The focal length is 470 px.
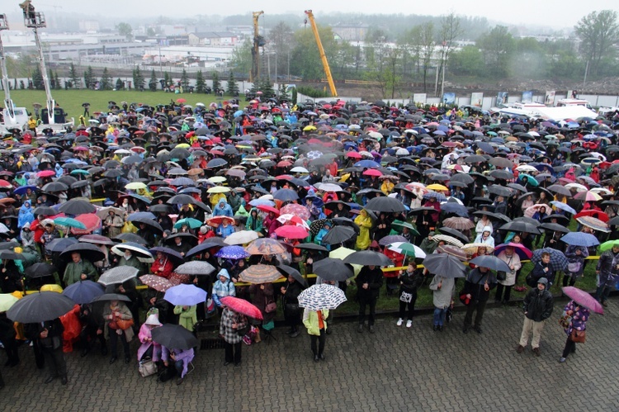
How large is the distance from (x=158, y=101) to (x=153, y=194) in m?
32.6

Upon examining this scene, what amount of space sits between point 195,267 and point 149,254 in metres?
1.02

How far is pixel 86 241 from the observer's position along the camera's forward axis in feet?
25.4

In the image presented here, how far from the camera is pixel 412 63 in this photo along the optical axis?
7750cm

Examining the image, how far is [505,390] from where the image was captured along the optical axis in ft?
21.4

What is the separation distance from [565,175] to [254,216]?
892cm

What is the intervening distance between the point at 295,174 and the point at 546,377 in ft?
26.2

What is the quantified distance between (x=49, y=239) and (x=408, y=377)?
6848 millimetres

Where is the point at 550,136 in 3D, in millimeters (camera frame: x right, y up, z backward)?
(9554, 2753, -18562)

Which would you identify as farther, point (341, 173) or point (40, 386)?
point (341, 173)

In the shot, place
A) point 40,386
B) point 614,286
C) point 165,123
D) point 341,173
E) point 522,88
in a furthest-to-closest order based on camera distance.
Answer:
point 522,88
point 165,123
point 341,173
point 614,286
point 40,386

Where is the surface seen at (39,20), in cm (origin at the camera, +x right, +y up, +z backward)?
(-1536, 1055, -2656)

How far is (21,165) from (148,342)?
10.5m

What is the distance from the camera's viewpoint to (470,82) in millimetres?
77938

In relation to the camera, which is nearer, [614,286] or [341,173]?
[614,286]

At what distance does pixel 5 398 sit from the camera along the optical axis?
6215mm

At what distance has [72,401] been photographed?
6184mm

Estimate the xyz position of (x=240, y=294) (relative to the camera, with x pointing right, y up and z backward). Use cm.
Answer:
(-107, -137, -727)

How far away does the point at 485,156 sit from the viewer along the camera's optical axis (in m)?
14.2

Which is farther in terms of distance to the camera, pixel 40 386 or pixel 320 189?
pixel 320 189

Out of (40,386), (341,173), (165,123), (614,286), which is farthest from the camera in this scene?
(165,123)

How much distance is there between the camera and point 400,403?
248 inches

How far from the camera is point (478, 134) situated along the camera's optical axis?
1827 cm
